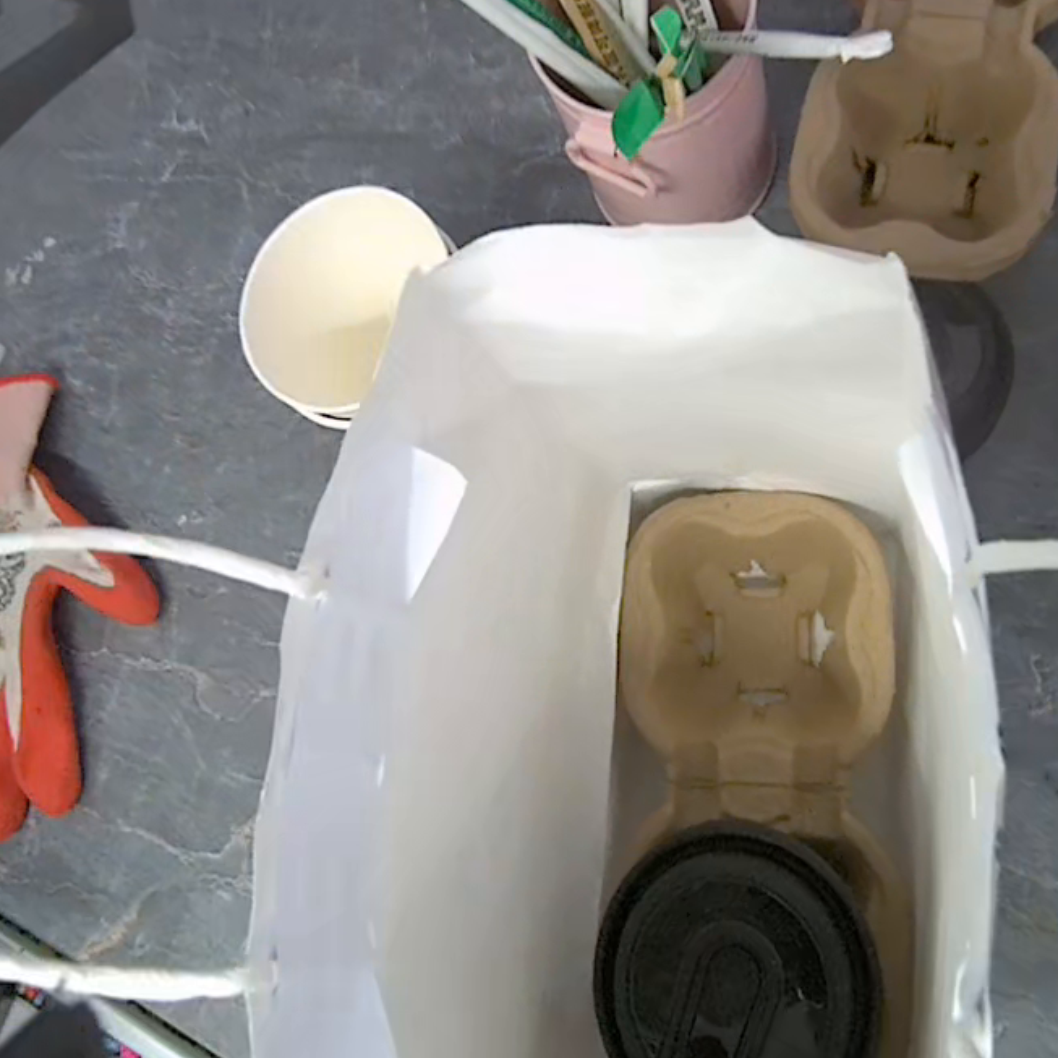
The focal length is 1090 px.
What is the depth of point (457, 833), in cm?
30.9
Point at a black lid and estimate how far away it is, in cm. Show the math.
Location: (734, 977)
Edge pixels: (601, 1031), (872, 954)
Span in the image = √((872 - 601)² + (1031 - 954)²) = 282 px
Physical span ≈ 8.5 cm
Depth = focal length · physical span / span in the image = 1090 · 8.5 / 282 = 32.9 cm
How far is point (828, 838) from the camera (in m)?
0.41
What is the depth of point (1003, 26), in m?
0.47
